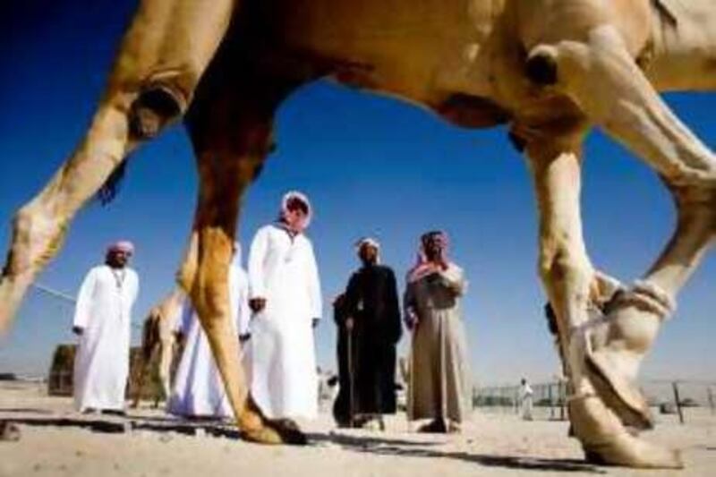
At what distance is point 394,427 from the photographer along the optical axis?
10.9 m

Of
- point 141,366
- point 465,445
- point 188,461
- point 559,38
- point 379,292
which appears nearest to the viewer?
point 188,461

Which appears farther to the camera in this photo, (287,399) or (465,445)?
(287,399)

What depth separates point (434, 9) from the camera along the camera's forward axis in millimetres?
4246

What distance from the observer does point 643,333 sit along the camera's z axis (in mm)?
3266

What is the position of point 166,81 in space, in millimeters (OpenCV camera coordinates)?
(-865, -709, 4117)

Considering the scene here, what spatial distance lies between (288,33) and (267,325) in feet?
15.5

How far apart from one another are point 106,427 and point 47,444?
178cm

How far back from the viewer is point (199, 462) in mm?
3133

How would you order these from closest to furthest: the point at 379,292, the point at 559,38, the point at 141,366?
the point at 559,38, the point at 379,292, the point at 141,366

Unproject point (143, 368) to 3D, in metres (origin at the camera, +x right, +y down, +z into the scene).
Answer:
(-3.91, 2.37, 16.61)

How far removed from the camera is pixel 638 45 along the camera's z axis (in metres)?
3.95

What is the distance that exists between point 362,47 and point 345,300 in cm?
673

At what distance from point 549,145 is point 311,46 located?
1.34 meters

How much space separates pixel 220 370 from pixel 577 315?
1.81 metres

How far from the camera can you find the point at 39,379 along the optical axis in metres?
31.6

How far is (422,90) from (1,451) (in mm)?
2552

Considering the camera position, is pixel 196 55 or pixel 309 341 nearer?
pixel 196 55

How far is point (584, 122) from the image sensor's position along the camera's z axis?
4457 mm

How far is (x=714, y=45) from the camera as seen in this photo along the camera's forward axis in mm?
4043

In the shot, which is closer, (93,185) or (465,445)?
(93,185)

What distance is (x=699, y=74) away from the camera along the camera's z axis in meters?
4.12

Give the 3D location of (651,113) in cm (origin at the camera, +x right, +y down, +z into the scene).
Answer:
(115, -49, 358)
